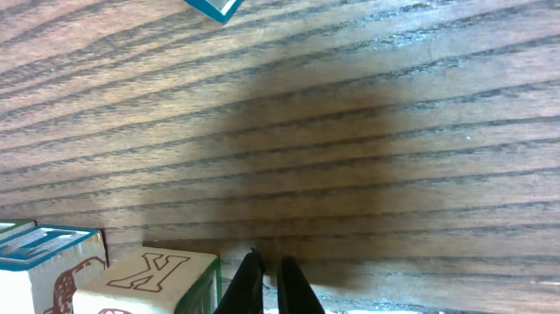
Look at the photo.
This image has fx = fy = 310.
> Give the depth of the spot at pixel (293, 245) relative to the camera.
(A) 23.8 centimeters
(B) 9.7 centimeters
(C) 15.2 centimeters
B
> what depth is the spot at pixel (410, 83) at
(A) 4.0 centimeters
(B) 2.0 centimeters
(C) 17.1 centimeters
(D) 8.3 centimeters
D
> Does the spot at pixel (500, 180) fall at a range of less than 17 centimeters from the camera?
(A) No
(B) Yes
B
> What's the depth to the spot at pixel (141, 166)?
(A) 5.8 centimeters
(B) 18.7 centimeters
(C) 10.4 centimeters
C
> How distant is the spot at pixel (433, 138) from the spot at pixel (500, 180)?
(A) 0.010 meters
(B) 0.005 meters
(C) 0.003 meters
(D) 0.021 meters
D
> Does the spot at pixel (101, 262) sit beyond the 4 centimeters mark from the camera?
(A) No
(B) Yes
B
